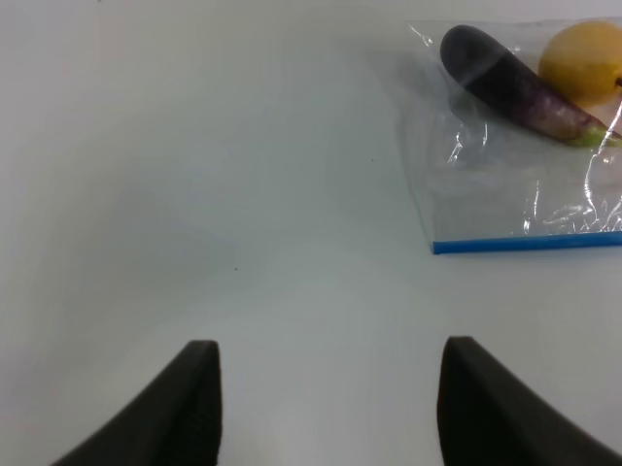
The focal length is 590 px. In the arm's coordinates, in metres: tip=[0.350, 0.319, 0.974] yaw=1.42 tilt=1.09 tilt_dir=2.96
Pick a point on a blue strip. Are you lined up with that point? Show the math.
Blue strip: pixel (577, 240)
Going straight down, the gripper lands: below the picture
Offset right in the picture ≈ 0.184 m
Offset up in the picture ≈ 0.193 m
Picture right, in the arm's axes = (cos(yaw), sin(yaw)) = (cos(1.42), sin(1.42)) = (0.150, 0.989)
Picture up, in the arm's axes = (-sin(yaw), cos(yaw)) = (-0.989, 0.150)
Move = offset right × picture right + offset up × picture up = 0.184 × (0.150, 0.989) + 0.193 × (-0.989, 0.150) = (-0.163, 0.211) m
Goal = tip + move = (0.350, 0.319) + (-0.163, 0.211) = (0.187, 0.530) m
Length of the move = √((-0.163)² + 0.211²) = 0.267 m
Lined up (within 0.02 m)? 0.267 ≥ 0.02, so no
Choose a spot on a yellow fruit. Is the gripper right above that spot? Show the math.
Yellow fruit: pixel (575, 46)
Going straight down, the gripper lands: below the picture
Offset right in the picture ≈ 0.199 m
Offset up in the picture ≈ 0.331 m
Picture right, in the arm's axes = (cos(yaw), sin(yaw)) = (cos(1.42), sin(1.42)) = (0.150, 0.989)
Picture up, in the arm's axes = (-sin(yaw), cos(yaw)) = (-0.989, 0.150)
Move = offset right × picture right + offset up × picture up = 0.199 × (0.150, 0.989) + 0.331 × (-0.989, 0.150) = (-0.298, 0.246) m
Goal = tip + move = (0.350, 0.319) + (-0.298, 0.246) = (0.052, 0.565) m
Length of the move = √((-0.298)² + 0.246²) = 0.386 m
Lined up (within 0.02 m)? 0.386 ≥ 0.02, so no
